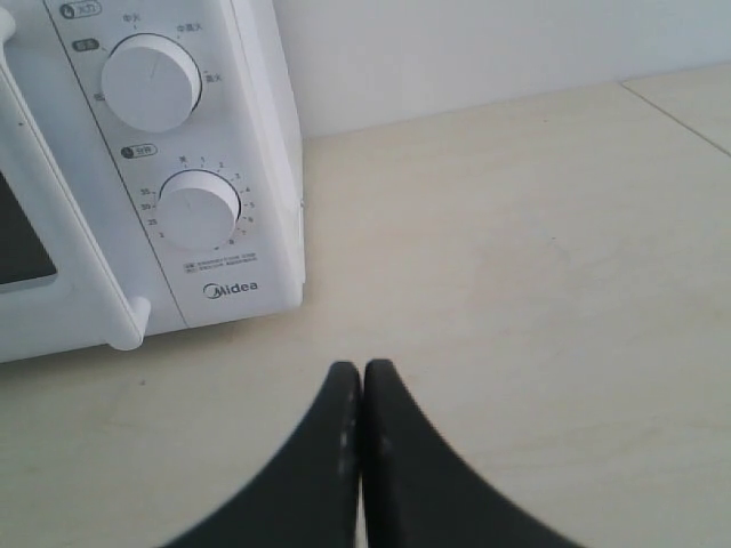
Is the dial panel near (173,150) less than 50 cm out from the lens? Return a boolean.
True

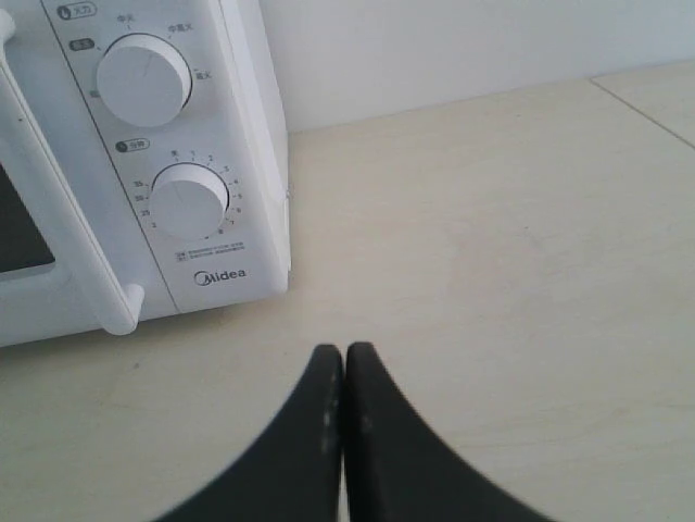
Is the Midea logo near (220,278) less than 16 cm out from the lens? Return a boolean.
False

